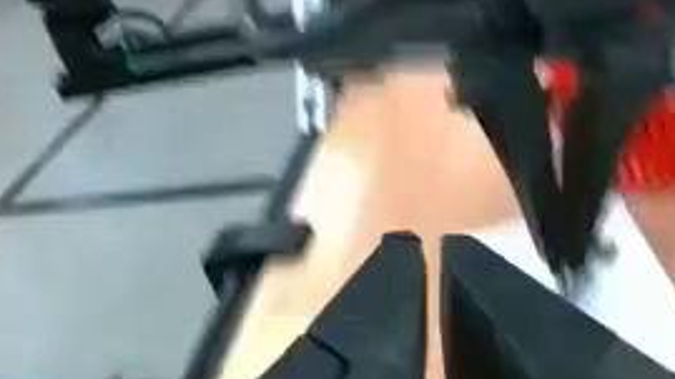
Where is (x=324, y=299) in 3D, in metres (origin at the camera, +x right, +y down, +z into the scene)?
(-0.006, 0.054, 0.409)

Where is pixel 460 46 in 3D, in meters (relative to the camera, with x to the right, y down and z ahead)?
(0.042, -0.048, 0.273)

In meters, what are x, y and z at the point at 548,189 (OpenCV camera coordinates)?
(0.074, 0.000, 0.289)

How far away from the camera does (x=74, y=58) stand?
695 millimetres

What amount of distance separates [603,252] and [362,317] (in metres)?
0.31

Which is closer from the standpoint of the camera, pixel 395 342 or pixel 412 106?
pixel 395 342

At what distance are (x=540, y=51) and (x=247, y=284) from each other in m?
0.22

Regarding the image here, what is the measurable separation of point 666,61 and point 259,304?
233mm

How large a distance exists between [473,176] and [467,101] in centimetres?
18.6

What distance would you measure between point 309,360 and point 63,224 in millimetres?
2285

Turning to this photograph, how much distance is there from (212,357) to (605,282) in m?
0.18

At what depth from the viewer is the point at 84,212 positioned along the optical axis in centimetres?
226.9

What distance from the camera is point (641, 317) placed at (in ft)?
1.09

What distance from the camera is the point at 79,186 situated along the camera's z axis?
2.38m

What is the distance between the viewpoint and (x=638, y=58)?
0.874 feet

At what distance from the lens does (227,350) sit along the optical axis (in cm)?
39.7

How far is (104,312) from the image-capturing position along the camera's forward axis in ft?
6.07

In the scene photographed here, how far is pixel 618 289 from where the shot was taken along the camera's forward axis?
13.76 inches

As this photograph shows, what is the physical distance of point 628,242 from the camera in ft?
1.23
